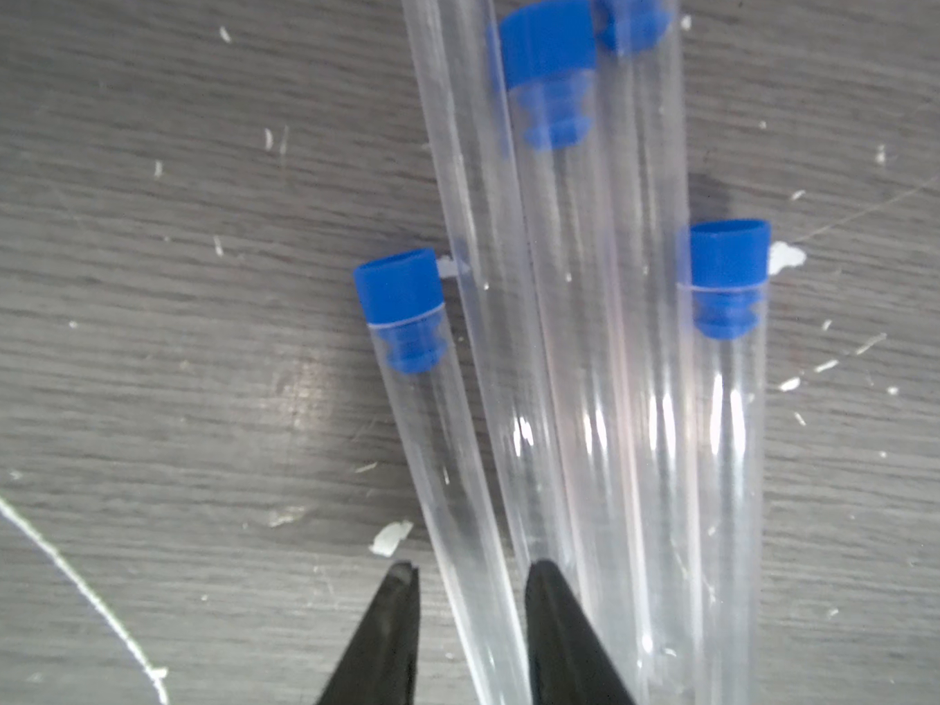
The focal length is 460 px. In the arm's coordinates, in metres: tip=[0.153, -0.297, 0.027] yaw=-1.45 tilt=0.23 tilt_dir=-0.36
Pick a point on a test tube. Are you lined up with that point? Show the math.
Test tube: pixel (486, 607)
Spot straight below the gripper: (453, 543)
Offset right in the picture ≈ 0.008 m
Offset up in the picture ≈ -0.017 m
Picture right, in the arm's axes = (cos(yaw), sin(yaw)) = (cos(-1.45), sin(-1.45)) = (0.121, -0.993)
Picture up, in the arm's axes = (-sin(yaw), cos(yaw)) = (0.993, 0.121)
Move = offset right × picture right + offset up × picture up = 0.008 × (0.121, -0.993) + (-0.017) × (0.993, 0.121) = (-0.016, -0.010) m
Goal = tip + move = (0.153, -0.297) + (-0.016, -0.010) = (0.137, -0.307) m
Length of the move = √((-0.016)² + (-0.010)²) = 0.019 m
Lined up (within 0.02 m)? 0.019 < 0.02, so yes
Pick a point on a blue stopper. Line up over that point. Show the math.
Blue stopper: pixel (727, 246)
Spot straight below the gripper: (453, 543)
Offset right in the picture ≈ 0.049 m
Offset up in the picture ≈ 0.066 m
Picture right, in the arm's axes = (cos(yaw), sin(yaw)) = (cos(-1.45), sin(-1.45)) = (0.121, -0.993)
Picture up, in the arm's axes = (-sin(yaw), cos(yaw)) = (0.993, 0.121)
Move = offset right × picture right + offset up × picture up = 0.049 × (0.121, -0.993) + 0.066 × (0.993, 0.121) = (0.071, -0.041) m
Goal = tip + move = (0.153, -0.297) + (0.071, -0.041) = (0.224, -0.338) m
Length of the move = √(0.071² + (-0.041)²) = 0.082 m
Lined up to begin with (within 0.02 m)? 0.082 ≥ 0.02, so no
